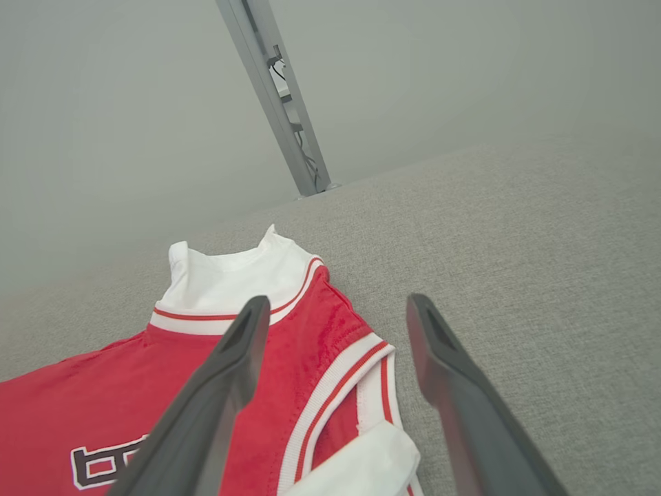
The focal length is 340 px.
How far is it from pixel (433, 238) over to pixel (199, 139) (inches)? 21.5
Which one is closer to the lens, pixel (278, 58) or pixel (433, 238), in this image? pixel (433, 238)
Which of the two, pixel (199, 139) or pixel (130, 229), is further from the camera? pixel (130, 229)
